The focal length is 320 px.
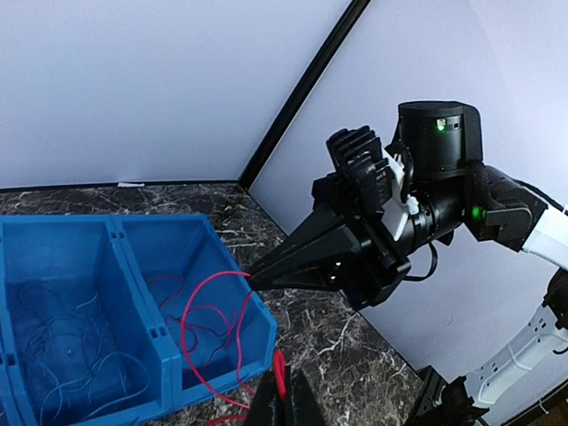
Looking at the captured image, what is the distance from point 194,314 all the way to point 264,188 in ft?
1.739

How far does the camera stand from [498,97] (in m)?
0.543

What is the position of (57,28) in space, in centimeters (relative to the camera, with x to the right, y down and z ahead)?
(-32.8, -27.2, 32.2)

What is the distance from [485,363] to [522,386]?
319 mm

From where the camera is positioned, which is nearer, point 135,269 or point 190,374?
point 135,269

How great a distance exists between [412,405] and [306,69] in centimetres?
84.1

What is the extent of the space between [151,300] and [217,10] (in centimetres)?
50.6

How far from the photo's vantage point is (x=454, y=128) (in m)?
0.229

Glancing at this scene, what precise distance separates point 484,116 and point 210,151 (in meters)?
0.651

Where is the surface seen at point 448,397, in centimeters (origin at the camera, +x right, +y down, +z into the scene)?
(28.5, 31.6, 42.8)

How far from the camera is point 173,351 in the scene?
271 mm

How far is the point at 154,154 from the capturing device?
25.19 inches

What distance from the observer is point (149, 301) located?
30.1cm

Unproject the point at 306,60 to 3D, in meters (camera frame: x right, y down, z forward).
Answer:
(0.059, -0.396, 0.756)

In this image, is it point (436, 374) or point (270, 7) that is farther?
point (436, 374)

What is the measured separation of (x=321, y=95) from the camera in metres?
0.794

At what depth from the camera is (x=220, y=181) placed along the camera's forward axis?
864 mm

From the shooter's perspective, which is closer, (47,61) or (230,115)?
(47,61)

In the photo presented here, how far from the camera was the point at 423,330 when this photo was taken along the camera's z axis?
68.2 centimetres

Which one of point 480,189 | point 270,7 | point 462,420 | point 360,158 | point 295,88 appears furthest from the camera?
point 295,88

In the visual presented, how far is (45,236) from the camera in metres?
0.298

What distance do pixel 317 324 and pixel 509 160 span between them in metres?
0.530

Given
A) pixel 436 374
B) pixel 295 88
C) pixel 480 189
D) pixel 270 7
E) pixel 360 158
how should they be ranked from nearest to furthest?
1. pixel 360 158
2. pixel 480 189
3. pixel 270 7
4. pixel 436 374
5. pixel 295 88
